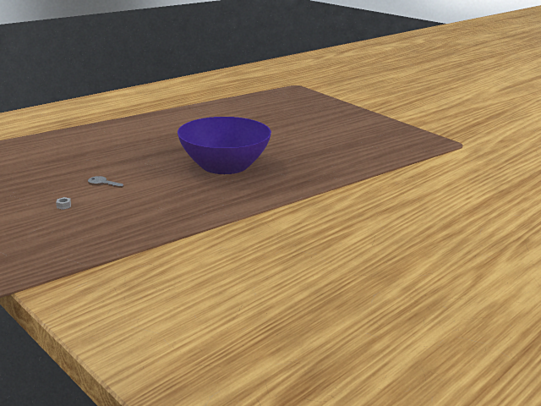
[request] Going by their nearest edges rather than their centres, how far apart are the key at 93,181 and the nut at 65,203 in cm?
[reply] around 4.7 cm
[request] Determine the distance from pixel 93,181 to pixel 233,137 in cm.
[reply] around 17.8 cm
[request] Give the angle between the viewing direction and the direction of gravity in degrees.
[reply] around 64°
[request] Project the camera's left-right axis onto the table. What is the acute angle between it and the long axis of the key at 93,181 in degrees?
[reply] around 13°
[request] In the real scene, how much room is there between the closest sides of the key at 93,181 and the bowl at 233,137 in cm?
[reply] around 7.8 cm
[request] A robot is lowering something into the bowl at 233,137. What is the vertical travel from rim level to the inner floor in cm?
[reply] around 3.6 cm
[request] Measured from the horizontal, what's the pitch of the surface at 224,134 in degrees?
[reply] around 58°
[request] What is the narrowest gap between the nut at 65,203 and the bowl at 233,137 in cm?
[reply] around 13.6 cm
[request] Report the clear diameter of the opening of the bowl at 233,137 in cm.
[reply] around 10.4 cm
